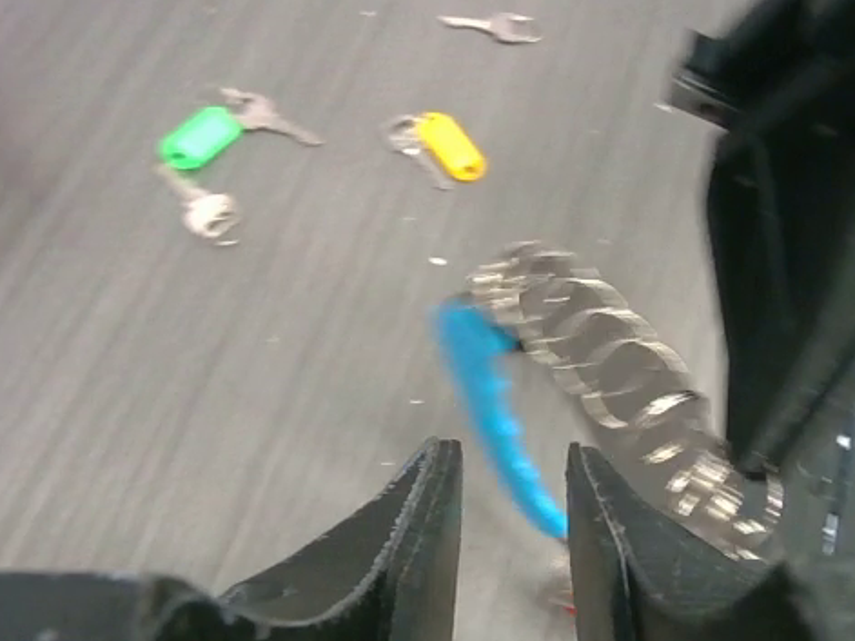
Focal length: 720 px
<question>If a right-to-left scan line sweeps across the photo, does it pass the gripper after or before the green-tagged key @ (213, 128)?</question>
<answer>before</answer>
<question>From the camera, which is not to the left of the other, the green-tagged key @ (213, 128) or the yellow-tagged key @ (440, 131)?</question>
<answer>the yellow-tagged key</answer>
